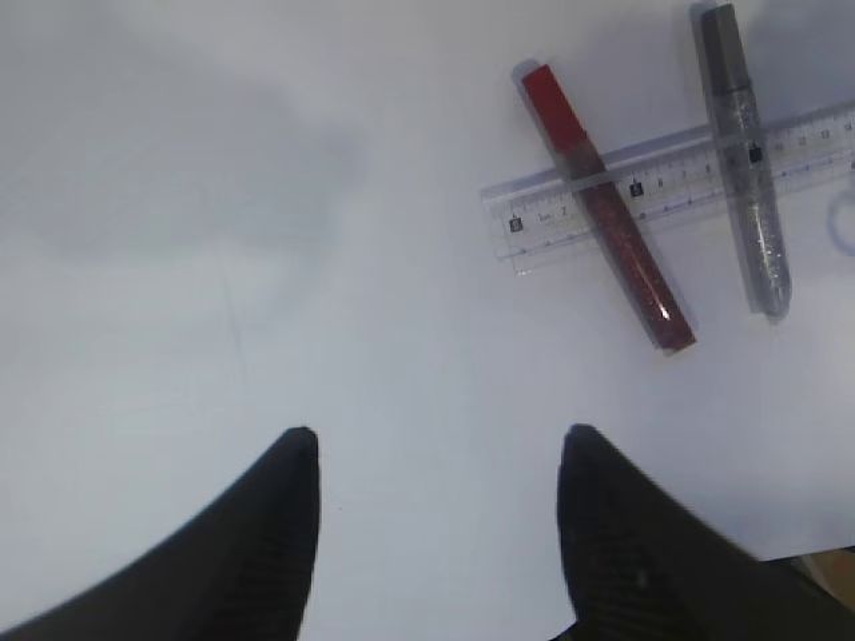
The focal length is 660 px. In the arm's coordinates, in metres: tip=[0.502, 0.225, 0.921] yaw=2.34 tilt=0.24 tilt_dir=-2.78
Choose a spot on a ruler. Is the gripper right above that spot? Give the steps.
Ruler: pixel (669, 183)
Spot straight below the gripper: (399, 321)
Offset right in the image ≈ 0.110 m
Offset up in the image ≈ 0.056 m
Image right, in the arm's axes = (cos(yaw), sin(yaw)) = (cos(2.34), sin(2.34)) = (-0.696, 0.718)
Image up, in the arm's axes = (-sin(yaw), cos(yaw)) = (-0.718, -0.696)
Move = offset right × image right + offset up × image up = 0.110 × (-0.696, 0.718) + 0.056 × (-0.718, -0.696) = (-0.117, 0.040) m
Goal = tip + move = (0.502, 0.225) + (-0.117, 0.040) = (0.385, 0.265) m
Length of the move = √((-0.117)² + 0.040²) = 0.124 m
Lined up (within 0.02 m)? 0.124 ≥ 0.02, so no
